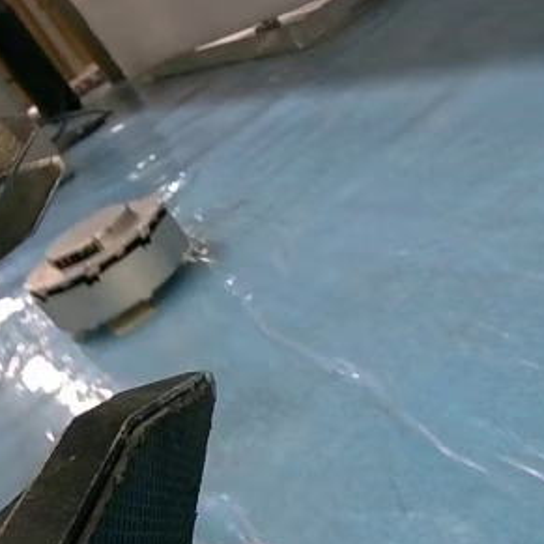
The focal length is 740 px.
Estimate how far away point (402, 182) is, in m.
0.375
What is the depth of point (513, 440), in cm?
20.6
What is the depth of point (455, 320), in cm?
26.1
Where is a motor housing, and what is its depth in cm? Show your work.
Location: (109, 262)
Edges: (41, 309), (176, 222)
Size in pixels = sqrt((176 - 41)^2 + (309 - 222)^2) = 161 px
True size ≈ 8.5 cm
Depth = focal length * true size / size in pixels = 740 * 8.5 / 161 = 39.1 cm
